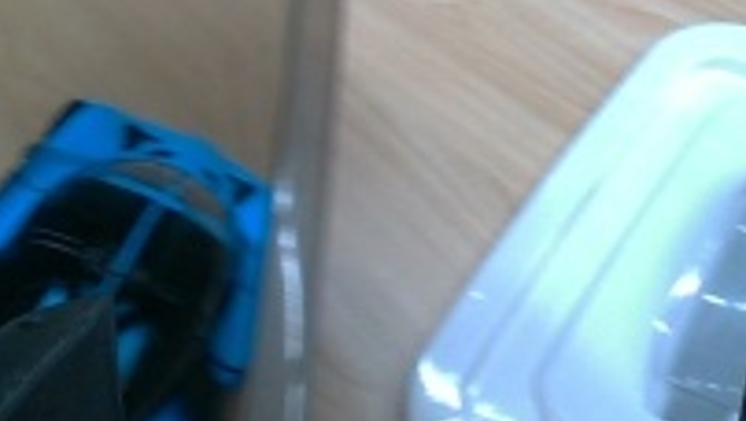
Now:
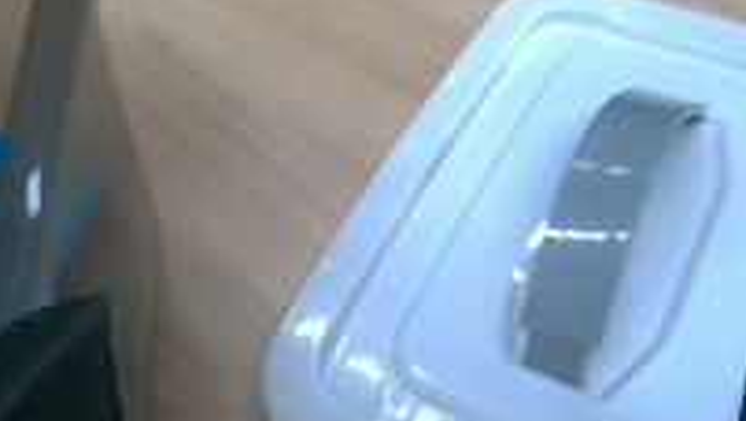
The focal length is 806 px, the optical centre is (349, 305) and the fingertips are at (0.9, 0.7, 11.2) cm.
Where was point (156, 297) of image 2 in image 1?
[310, 305]
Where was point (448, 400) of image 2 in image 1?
out of view
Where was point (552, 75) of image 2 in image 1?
[706, 124]
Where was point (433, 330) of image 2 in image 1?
[576, 371]
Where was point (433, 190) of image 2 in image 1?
[582, 228]
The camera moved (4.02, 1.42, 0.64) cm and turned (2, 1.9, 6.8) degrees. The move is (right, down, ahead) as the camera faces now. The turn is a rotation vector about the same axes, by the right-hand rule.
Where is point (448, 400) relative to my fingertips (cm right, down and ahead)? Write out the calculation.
Match in image 1: out of view, so can't triangulate
Depth ~ 23.8 cm
Right of the camera = (x - centre x) * depth / focal length = (448 - 349) * 23.8 / 806 = 2.9 cm
Down from the camera = (y - centre y) * depth / focal length = (400 - 305) * 23.8 / 806 = 2.8 cm
Offset = (right, down, depth) - fingertips = (2.9, 2.8, 23.8) - (0.9, 0.7, 11.2) = (2.0, 2.1, 12.6) cm
Would the fingertips close on that exact spot? no
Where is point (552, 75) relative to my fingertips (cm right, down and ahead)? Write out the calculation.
Match in image 1: (706, 124)
Lens distortion: small
With the camera's turn undone = (706, 124) rotated by (-2, -1.9, -6.8) degrees = (650, 117)
Disparity in x = 650 - 552 = 98 px
Pixels from centre = 650 - 349 = 301 px
Depth = (focal length * move right - pixels from centre * move ahead) / disparity = (806 * 4.02 - 301 * 0.64) / 98 = (3240.12 - 192.64) / 98 = 3047.48 / 98 = 31.1 cm
Right of the camera = (x - centre x) * depth / focal length = (552 - 349) * 31.1 / 806 = 7.8 cm
Down from the camera = (y - centre y) * depth / focal length = (75 - 305) * 31.1 / 806 = -8.9 cm
Offset = (right, down, depth) - fingertips = (7.8, -8.9, 31.1) - (0.9, 0.7, 11.2) = (6.9, -9.6, 19.9) cm
Would the fingertips close on that exact spot? no
